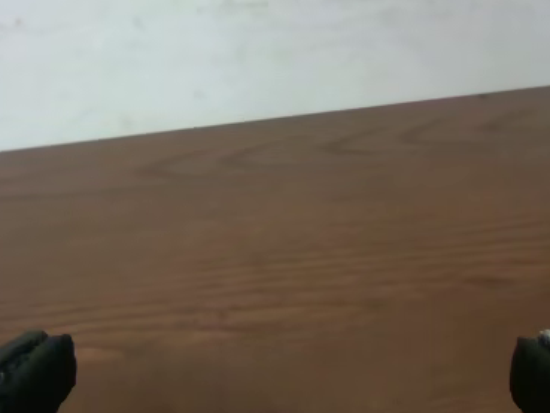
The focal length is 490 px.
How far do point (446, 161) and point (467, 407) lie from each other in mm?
290

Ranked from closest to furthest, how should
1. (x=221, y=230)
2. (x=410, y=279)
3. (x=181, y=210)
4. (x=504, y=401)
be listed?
(x=504, y=401), (x=410, y=279), (x=221, y=230), (x=181, y=210)

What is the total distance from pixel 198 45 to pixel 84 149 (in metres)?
0.18

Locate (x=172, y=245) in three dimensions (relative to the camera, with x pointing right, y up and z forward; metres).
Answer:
(-0.086, -0.032, 0.410)

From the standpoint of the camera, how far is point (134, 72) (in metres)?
0.56

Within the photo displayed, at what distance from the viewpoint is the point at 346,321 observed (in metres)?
0.33

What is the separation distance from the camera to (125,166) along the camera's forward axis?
534 mm

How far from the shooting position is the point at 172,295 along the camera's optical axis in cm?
35.8

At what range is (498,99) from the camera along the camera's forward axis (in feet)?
2.08

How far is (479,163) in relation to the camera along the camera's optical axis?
49.2cm

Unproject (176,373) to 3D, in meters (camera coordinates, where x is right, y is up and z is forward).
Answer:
(-0.060, -0.102, 0.301)

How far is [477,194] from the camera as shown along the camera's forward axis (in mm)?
445

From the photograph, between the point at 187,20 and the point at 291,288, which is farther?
the point at 187,20

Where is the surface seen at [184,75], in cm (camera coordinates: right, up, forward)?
(-10.6, 15.4, 56.5)

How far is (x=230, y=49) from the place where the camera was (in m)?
0.56

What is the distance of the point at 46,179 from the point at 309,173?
27.7 centimetres

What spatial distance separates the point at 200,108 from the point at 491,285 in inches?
15.30

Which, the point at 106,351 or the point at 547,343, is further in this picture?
the point at 106,351

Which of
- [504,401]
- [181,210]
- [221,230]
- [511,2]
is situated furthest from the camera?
[511,2]

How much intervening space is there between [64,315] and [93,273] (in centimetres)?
4.4

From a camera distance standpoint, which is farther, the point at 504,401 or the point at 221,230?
the point at 221,230

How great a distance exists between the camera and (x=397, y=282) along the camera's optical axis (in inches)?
13.96

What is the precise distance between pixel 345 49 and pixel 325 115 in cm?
8.5
